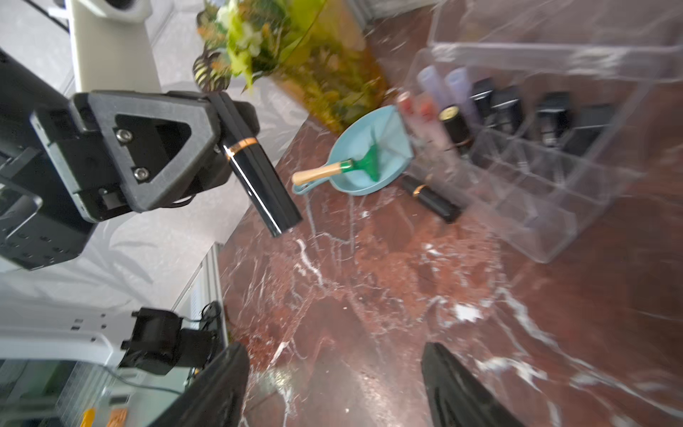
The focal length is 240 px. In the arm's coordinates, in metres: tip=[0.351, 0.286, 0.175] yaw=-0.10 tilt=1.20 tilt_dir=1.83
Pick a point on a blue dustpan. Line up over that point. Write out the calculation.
Blue dustpan: at (354, 183)
Where the gripper would land: (468, 373)
Error right in the picture ≈ -0.102 m
Error up in the picture ≈ 0.247 m
Picture right, in the arm's axes = (cos(yaw), sin(yaw)) = (cos(-0.10), sin(-0.10)) = (0.995, -0.100)
Picture up, in the arm's axes = (-sin(yaw), cos(yaw)) = (0.100, 0.995)
Move = error right * picture right + error up * picture up = -0.102 * (0.995, -0.100) + 0.247 * (0.100, 0.995) = (-0.077, 0.256) m
Target = tip + move = (0.351, 0.286) + (-0.077, 0.256) = (0.274, 0.542) m
Length of the move = sqrt((-0.077)^2 + 0.256^2) = 0.267 m
Already lined up (within 0.02 m)? 0.267 >= 0.02, so no
